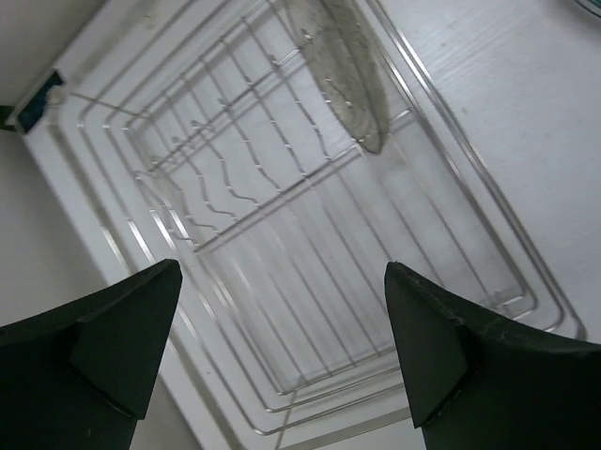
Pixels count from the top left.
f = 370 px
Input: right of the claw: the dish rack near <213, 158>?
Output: Nope
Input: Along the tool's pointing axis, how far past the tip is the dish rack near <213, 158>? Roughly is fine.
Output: 25 centimetres
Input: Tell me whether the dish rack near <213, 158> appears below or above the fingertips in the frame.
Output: Above
